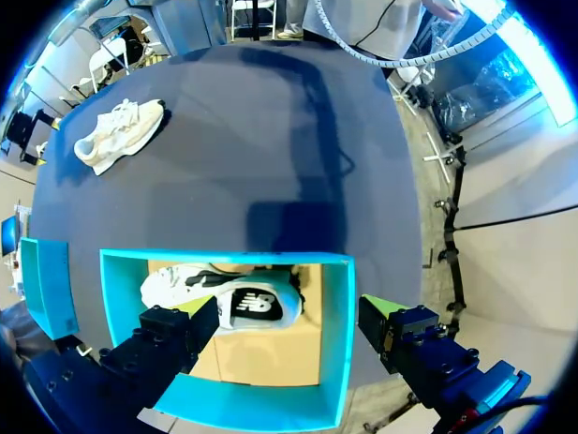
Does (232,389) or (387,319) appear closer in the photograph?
(387,319)

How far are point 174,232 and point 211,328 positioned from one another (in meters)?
0.321

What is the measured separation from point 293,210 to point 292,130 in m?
0.173

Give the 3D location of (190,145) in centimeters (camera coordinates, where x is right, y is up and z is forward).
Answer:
(-21.6, 15.8, 37.8)

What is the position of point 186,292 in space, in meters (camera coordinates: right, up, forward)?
(-0.154, -0.113, 0.254)

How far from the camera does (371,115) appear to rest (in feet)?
1.362

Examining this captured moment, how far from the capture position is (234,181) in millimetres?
370

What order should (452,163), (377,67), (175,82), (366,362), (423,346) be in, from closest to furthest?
(423,346) → (366,362) → (175,82) → (377,67) → (452,163)

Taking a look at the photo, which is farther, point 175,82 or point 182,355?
point 175,82

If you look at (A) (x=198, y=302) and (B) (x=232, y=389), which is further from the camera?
(B) (x=232, y=389)

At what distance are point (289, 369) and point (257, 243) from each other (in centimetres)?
26.9

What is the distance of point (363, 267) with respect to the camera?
14.07 inches

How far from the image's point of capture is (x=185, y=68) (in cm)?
41.9

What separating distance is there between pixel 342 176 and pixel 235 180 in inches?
8.31

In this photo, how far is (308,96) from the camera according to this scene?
0.413 metres

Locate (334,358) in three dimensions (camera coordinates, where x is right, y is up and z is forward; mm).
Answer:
(70, -215, 240)

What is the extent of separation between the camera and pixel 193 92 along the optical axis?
0.403m

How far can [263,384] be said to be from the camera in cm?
30.1

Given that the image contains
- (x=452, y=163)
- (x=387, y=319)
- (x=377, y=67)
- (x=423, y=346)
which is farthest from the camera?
(x=452, y=163)

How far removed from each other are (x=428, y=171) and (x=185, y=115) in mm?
1636

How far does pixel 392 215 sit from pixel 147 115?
1.962ft

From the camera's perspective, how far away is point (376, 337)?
7.9cm

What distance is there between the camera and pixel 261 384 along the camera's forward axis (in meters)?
0.301
